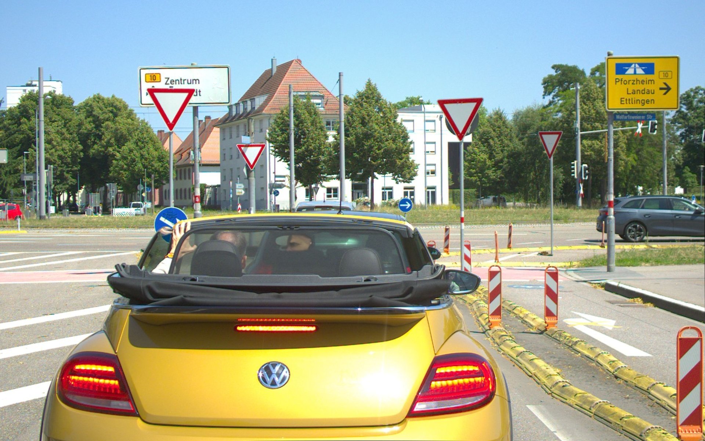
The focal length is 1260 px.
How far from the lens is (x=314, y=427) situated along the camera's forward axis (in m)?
4.26

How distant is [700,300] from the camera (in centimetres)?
1807

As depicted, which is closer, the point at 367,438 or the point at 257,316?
the point at 367,438

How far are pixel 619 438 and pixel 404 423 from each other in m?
4.11

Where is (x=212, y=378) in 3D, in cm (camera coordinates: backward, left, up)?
(-442, 48, -57)

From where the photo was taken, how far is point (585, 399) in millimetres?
9303

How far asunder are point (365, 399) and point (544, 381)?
21.3 feet

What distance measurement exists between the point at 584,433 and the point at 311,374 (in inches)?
168

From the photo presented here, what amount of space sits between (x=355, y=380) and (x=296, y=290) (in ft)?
1.87

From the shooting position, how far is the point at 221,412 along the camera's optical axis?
4.34m

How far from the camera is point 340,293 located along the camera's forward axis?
490 cm

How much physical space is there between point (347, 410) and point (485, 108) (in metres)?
17.4

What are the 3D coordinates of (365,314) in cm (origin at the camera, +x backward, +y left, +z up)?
(-469, -6, -36)

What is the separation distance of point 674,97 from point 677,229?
13999 millimetres

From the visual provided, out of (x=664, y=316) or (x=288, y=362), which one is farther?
(x=664, y=316)

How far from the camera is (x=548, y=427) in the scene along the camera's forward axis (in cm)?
755

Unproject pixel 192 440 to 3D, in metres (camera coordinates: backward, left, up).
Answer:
(-4.32, 0.54, -0.76)

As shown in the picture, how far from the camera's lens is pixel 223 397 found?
436 centimetres

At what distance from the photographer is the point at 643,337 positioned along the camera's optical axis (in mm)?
14187

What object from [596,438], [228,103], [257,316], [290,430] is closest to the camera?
[290,430]

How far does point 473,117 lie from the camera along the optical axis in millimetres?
21464

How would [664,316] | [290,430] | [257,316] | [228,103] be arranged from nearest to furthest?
[290,430], [257,316], [664,316], [228,103]
